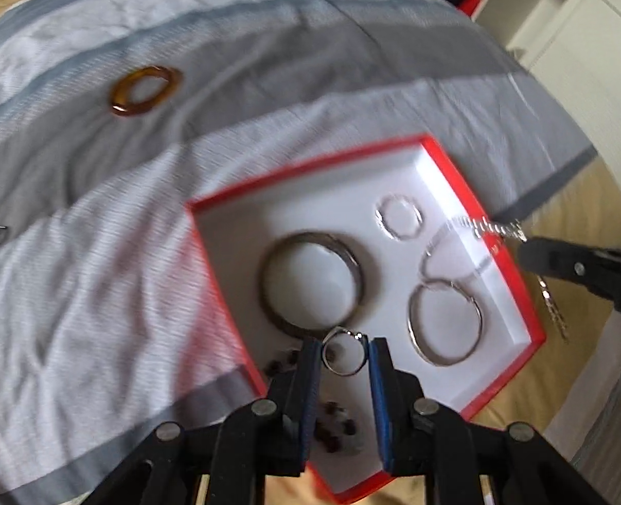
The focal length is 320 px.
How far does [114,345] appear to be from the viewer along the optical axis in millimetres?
175

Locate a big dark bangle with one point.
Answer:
(310, 280)

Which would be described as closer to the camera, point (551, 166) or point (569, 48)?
point (551, 166)

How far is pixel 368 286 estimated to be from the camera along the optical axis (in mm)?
227

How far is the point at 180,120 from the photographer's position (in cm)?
25.4

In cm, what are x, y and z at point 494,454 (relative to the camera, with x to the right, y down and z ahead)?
(4.3, 4.9, 5.5)

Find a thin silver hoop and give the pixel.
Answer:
(445, 325)

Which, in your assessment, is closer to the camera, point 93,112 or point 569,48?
point 93,112

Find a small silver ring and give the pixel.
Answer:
(343, 354)

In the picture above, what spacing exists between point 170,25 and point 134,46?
0.060 m

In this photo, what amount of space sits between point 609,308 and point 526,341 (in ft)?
0.673

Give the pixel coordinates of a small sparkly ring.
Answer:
(400, 216)

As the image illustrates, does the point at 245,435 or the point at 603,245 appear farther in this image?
the point at 603,245

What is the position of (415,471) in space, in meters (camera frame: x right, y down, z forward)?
(0.024, 0.053, 0.061)

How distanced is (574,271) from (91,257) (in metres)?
0.300

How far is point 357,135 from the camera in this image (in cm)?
27.6

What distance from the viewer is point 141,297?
0.634 feet

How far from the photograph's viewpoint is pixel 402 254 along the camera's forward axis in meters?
0.241

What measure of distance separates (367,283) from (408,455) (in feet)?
0.554

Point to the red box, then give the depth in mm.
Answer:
(499, 246), 220 mm

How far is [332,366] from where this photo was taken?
200mm

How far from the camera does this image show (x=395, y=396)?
0.079 meters
